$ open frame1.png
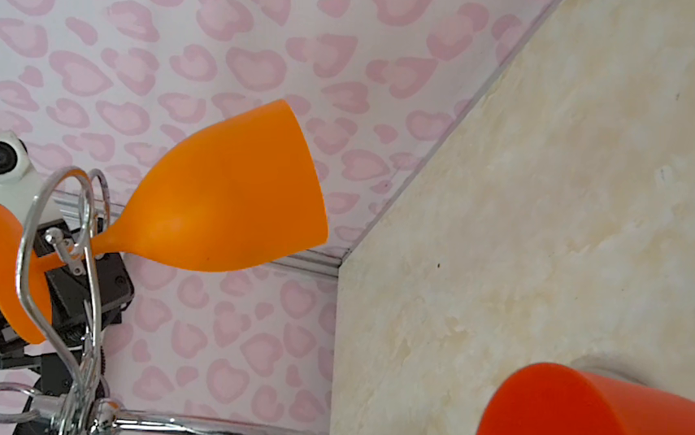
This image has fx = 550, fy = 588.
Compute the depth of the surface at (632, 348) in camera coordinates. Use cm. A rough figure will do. 35 centimeters
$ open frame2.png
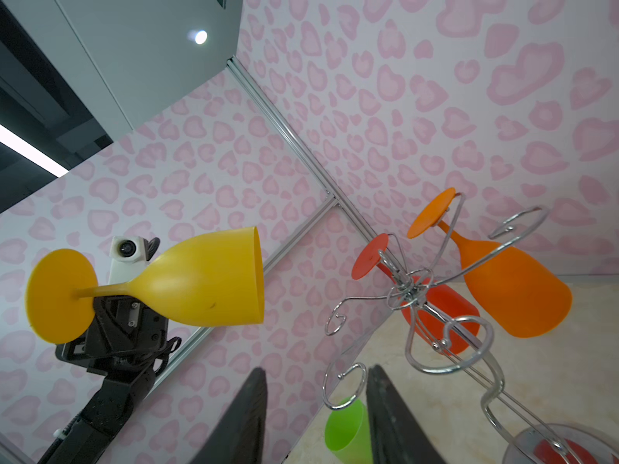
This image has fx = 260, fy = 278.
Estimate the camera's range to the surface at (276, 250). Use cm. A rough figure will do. 84 centimeters
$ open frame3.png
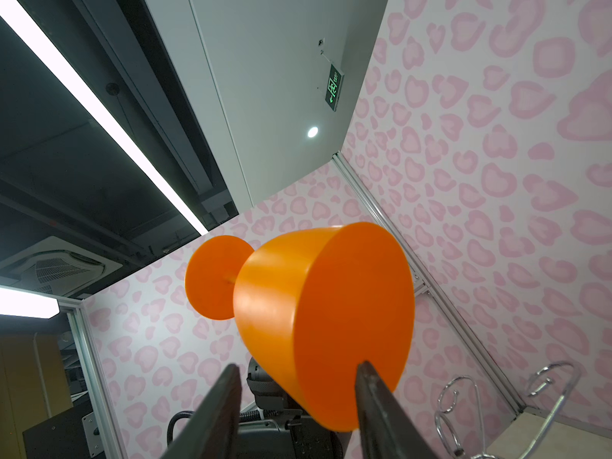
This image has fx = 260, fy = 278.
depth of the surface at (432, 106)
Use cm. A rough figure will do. 61 centimeters
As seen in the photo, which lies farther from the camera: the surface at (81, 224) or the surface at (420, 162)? the surface at (81, 224)
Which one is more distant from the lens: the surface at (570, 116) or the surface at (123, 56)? the surface at (123, 56)
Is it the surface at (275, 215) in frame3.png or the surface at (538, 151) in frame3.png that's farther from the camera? the surface at (275, 215) in frame3.png
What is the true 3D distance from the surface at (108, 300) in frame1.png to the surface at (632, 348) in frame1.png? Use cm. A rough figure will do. 36 centimeters
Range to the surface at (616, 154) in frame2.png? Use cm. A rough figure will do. 37 centimeters
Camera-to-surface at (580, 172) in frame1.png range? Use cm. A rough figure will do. 44 centimeters
